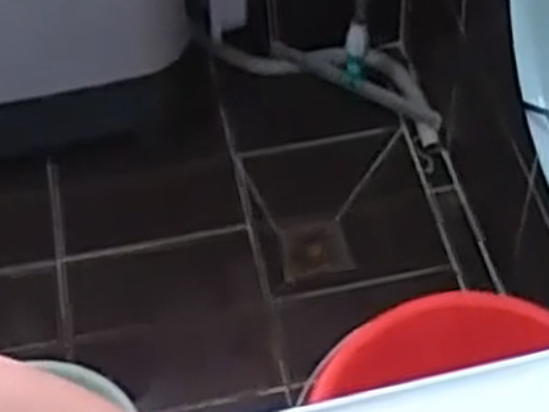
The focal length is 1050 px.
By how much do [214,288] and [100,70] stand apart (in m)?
0.40

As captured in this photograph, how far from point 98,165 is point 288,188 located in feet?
1.12

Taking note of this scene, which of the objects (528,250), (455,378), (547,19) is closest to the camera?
(455,378)

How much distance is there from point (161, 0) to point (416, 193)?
0.53 metres

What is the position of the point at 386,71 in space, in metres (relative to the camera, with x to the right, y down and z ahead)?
(0.205, -0.246, 1.921)

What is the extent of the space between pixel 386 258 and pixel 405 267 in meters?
0.06

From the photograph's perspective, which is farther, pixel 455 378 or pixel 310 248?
pixel 310 248

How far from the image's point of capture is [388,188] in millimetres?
1812

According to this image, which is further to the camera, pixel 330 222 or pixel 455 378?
pixel 330 222

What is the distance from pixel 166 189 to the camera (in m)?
1.82

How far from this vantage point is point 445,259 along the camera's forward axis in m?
1.71

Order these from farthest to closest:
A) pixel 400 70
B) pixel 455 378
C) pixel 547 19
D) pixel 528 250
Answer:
1. pixel 400 70
2. pixel 528 250
3. pixel 547 19
4. pixel 455 378

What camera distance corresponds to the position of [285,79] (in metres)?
1.99

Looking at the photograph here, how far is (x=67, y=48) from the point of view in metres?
1.74

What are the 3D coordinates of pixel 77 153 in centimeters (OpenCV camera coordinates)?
(-35.6, -9.4, 194.7)

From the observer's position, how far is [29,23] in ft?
5.52

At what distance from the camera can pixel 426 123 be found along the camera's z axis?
1.88 metres

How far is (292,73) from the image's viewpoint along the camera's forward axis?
1.99 m

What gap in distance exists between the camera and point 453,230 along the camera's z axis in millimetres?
1762

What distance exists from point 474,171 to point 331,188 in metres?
0.26

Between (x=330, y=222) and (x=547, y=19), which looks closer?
(x=547, y=19)

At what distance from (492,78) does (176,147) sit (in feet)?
2.02

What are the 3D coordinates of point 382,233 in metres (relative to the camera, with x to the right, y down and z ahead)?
(0.183, 0.046, 1.778)
